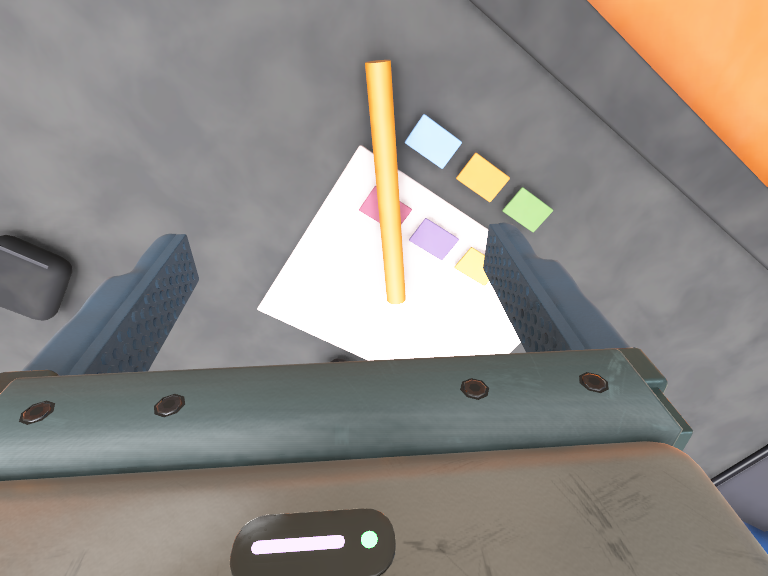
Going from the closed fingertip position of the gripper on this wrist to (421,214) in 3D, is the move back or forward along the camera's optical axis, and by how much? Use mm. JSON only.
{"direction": "forward", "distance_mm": 155}

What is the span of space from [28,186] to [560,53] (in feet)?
1.182

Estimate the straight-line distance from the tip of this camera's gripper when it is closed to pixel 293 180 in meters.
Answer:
0.159

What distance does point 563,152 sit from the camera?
303 mm

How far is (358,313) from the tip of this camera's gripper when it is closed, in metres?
0.203

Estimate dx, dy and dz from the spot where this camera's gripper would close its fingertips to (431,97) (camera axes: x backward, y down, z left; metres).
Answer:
(-0.115, -0.110, -0.047)

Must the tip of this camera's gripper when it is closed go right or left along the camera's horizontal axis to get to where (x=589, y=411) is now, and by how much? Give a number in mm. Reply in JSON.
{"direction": "right", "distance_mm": 49}

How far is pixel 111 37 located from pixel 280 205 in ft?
0.442

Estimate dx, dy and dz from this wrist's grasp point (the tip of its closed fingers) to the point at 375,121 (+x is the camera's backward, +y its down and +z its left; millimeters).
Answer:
(-104, -90, -11)

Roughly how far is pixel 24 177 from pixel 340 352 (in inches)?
10.33

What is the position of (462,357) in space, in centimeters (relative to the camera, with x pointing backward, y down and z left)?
(-7.9, 1.3, -1.5)

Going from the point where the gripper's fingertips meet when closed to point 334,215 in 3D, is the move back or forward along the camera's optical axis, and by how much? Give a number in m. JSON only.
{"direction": "forward", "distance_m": 0.151}

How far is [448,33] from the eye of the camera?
25.9cm

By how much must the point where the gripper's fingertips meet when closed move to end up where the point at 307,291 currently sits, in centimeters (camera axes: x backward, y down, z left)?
(-18.4, 1.7, 4.6)

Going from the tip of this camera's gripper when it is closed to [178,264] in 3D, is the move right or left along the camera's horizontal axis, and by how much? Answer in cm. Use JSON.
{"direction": "left", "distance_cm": 5.4}

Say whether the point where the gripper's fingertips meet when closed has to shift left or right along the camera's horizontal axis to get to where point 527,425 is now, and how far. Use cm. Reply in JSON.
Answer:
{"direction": "right", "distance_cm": 3.8}

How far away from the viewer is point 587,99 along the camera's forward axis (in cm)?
28.0

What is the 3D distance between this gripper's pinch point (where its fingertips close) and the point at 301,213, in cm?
16.3

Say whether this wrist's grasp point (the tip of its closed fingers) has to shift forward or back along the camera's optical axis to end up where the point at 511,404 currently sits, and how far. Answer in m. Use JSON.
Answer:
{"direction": "back", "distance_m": 0.093}

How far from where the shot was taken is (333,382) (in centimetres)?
7.4
